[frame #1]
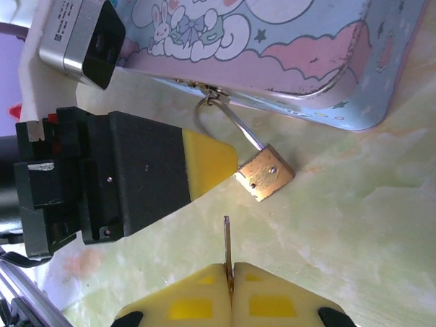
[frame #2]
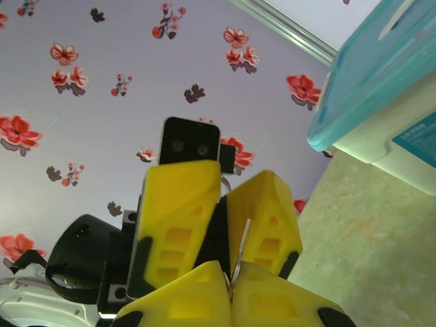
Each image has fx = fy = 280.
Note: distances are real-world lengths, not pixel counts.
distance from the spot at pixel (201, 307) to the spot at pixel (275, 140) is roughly 0.739 m
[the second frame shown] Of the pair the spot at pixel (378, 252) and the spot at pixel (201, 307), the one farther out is the spot at pixel (378, 252).
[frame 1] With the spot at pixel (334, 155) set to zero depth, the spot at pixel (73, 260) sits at 0.200 m.
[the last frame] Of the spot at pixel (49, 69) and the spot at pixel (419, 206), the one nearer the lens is the spot at pixel (419, 206).
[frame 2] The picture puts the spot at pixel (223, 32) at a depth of 0.792 m.
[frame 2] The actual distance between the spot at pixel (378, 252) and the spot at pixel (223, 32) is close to 0.674 m.
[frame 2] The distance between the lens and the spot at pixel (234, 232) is 0.147 m.
